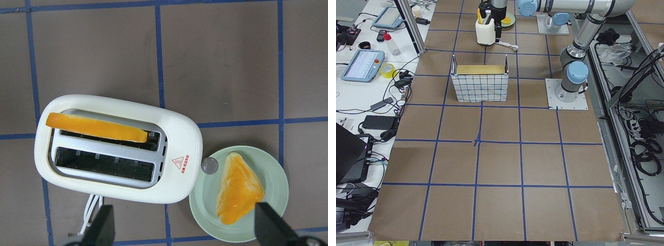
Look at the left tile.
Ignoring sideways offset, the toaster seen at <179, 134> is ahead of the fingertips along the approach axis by 157 mm.
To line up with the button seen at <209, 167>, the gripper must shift right.
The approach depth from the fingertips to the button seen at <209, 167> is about 173 mm.
